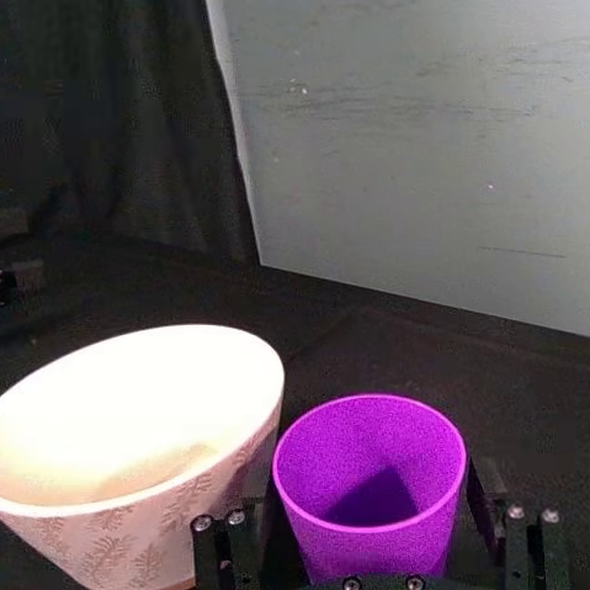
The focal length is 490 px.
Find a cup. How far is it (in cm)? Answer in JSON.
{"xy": [137, 434], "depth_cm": 27.3}
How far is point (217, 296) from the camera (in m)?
0.50
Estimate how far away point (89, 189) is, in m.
0.80
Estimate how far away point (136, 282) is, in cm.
55.6
